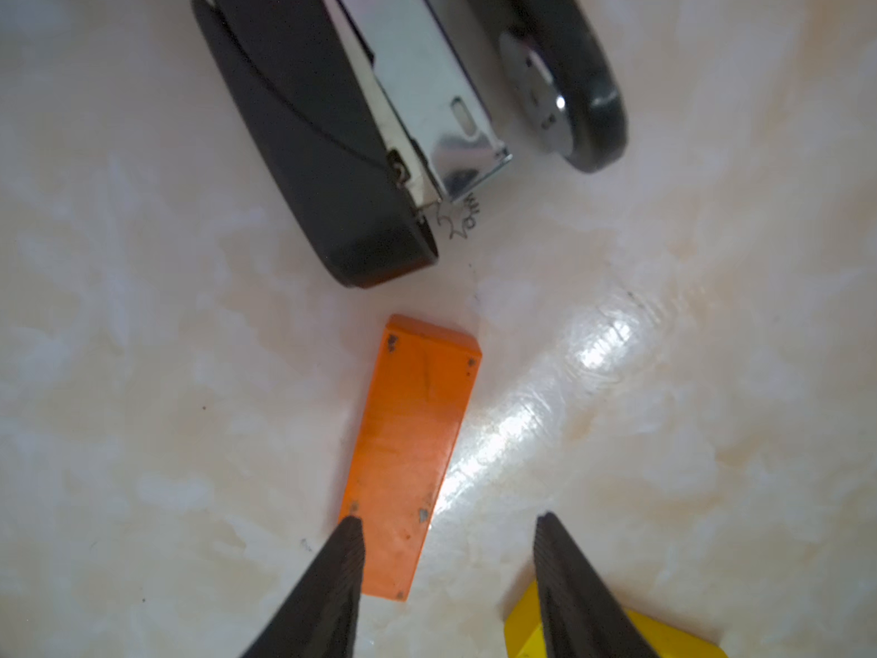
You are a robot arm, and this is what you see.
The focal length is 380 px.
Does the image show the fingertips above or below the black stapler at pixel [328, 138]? below
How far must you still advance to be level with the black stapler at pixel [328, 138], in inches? 0.9 inches
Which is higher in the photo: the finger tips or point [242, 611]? the finger tips
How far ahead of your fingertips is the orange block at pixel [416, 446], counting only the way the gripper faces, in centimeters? 2.3 centimeters
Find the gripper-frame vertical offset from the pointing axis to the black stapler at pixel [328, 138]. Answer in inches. 3.3 inches up
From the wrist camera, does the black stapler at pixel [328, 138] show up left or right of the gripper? left
